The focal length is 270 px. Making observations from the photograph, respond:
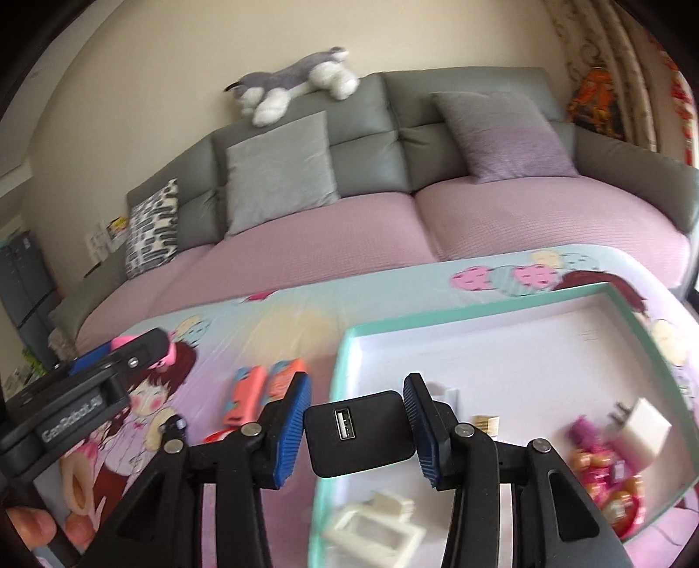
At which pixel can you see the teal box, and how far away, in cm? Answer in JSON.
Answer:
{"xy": [480, 318], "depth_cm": 23.4}

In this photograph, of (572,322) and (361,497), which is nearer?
(361,497)

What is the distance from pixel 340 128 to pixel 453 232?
2.197 ft

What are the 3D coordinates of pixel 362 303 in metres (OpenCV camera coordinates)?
(0.010, -0.007, 0.334)

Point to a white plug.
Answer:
(642,429)

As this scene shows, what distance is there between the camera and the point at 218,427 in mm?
232

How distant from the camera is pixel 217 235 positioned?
1.025 m

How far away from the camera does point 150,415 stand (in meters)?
0.261

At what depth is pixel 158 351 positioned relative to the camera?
0.416 ft

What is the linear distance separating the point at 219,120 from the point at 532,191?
1426mm

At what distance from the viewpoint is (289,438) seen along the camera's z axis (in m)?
0.081

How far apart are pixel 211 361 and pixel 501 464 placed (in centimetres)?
34.9

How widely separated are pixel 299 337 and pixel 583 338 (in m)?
0.311

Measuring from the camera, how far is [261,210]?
785 mm

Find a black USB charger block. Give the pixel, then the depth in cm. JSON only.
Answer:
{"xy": [358, 437], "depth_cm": 9.7}

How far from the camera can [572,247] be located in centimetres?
30.6

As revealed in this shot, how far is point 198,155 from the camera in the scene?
3.113 feet

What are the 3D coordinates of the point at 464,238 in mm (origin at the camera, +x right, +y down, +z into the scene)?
(199, -127, 446)

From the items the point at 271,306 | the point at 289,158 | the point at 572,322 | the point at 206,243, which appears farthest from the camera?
the point at 206,243

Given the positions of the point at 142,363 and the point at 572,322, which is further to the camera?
the point at 572,322
